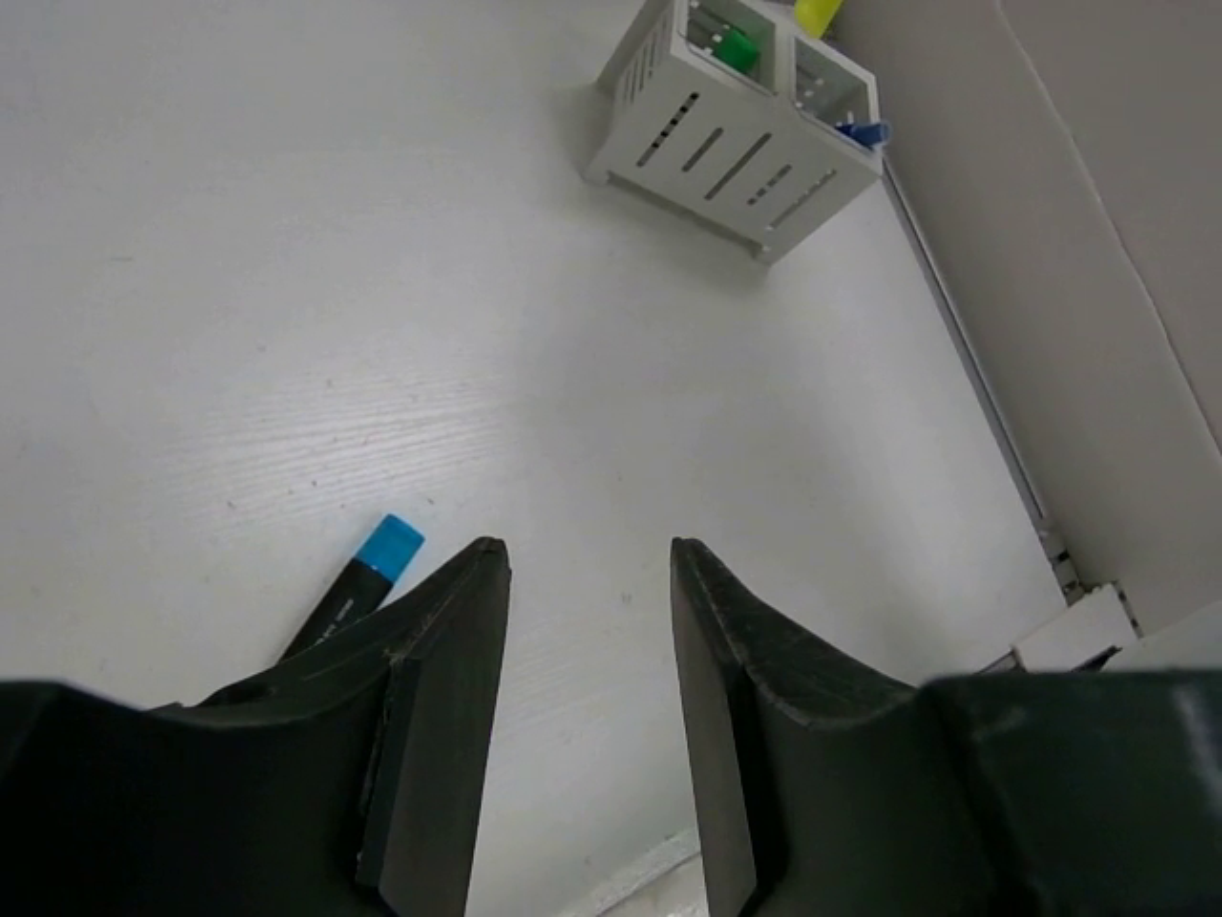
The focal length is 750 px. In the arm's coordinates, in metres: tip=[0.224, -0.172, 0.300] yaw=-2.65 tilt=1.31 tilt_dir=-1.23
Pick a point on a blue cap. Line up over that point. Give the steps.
Blue cap: pixel (392, 545)
Where the gripper would land: (339, 688)
Offset right in the picture ≈ 0.016 m
Offset up in the picture ≈ 0.076 m
Picture right, in the arm's axes = (cos(yaw), sin(yaw)) = (cos(-2.65), sin(-2.65)) = (-0.882, -0.472)
Picture up, in the arm's axes = (-sin(yaw), cos(yaw)) = (0.472, -0.882)
Move = offset right · picture right + offset up · picture up = 0.016 · (-0.882, -0.472) + 0.076 · (0.472, -0.882) = (0.022, -0.075) m
Target = tip + move = (0.224, -0.172) + (0.022, -0.075) = (0.246, -0.247) m
Length of the move = √(0.022² + (-0.075)²) = 0.078 m
Lined up before moving (within 0.02 m)? 0.078 ≥ 0.02, so no
